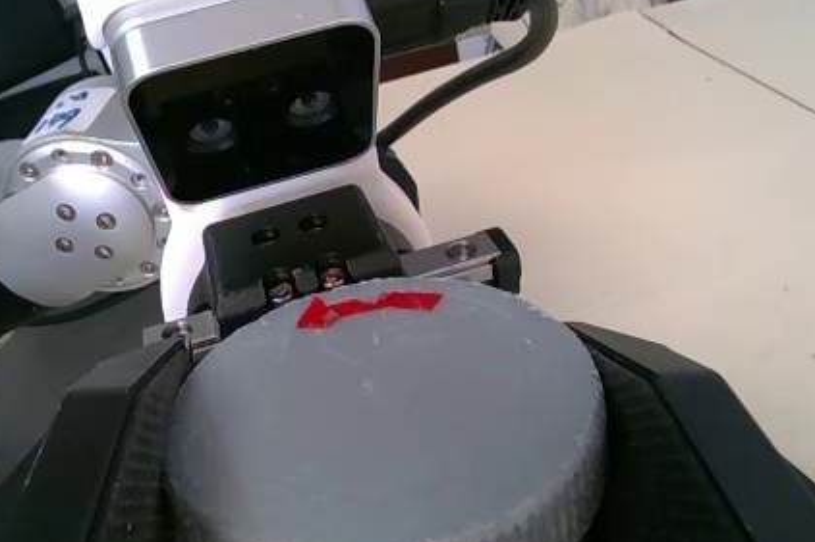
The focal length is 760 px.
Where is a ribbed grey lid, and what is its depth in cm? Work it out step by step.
Position in the image: (389, 469)
Edges: (170, 456), (603, 456)
Span in pixels = 603 - 170 = 433 px
True span ≈ 4.6 cm
Distance from the camera = focal length × true span / span in pixels = 760 × 4.6 / 433 = 8.1 cm
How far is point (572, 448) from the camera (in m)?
0.07
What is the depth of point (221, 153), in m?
0.14
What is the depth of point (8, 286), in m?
0.24
